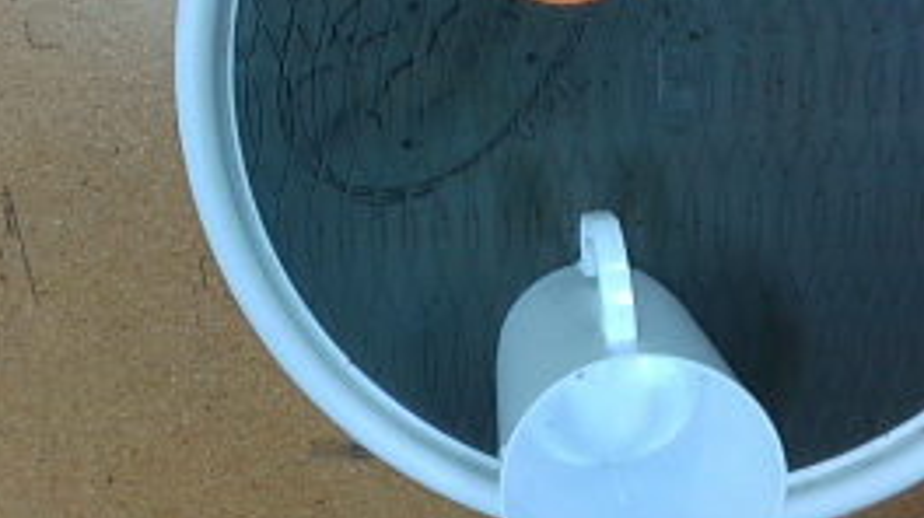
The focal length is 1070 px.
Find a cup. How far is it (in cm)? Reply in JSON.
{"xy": [642, 463], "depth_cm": 33.9}
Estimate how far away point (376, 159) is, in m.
0.334
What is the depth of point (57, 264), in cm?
53.2
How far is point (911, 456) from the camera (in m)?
0.349
